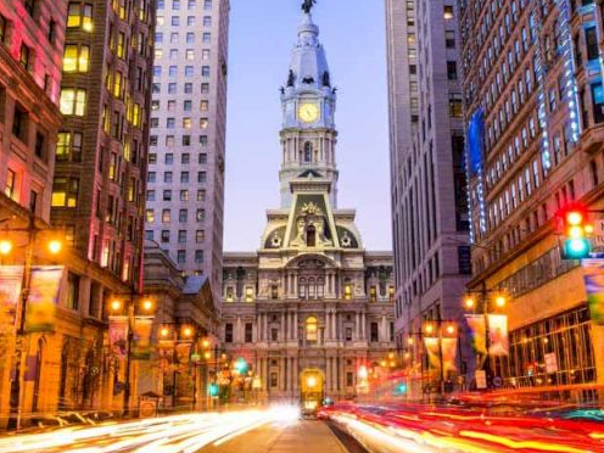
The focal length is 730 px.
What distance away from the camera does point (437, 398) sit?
178 feet

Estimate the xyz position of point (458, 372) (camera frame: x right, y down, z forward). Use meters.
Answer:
(15.89, 14.78, 73.47)

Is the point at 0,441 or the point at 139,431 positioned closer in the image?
the point at 0,441

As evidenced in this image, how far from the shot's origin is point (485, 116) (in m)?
66.4

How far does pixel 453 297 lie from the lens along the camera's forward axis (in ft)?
248

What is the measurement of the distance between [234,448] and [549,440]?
845cm

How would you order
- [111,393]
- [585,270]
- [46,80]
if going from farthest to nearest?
[111,393] → [46,80] → [585,270]

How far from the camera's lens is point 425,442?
15271 mm

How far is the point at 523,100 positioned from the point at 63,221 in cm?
3610

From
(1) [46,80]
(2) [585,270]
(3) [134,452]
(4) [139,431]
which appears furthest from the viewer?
(1) [46,80]

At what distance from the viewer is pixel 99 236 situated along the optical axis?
58.1m

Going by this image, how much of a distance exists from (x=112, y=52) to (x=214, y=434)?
4516 centimetres

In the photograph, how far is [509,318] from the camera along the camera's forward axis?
5656 centimetres

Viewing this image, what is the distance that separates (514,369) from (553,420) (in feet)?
132

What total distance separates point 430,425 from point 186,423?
16504 mm

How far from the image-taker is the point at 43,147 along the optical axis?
47.4 m

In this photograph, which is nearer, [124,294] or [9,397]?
[9,397]

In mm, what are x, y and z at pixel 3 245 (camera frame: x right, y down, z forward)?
(-11000, 696, 26882)

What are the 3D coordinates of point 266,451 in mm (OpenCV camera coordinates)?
(-873, 5467, 17658)

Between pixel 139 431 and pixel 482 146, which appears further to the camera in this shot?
pixel 482 146

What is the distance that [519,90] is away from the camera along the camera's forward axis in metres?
56.4

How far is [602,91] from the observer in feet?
135

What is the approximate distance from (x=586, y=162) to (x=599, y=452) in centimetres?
3535
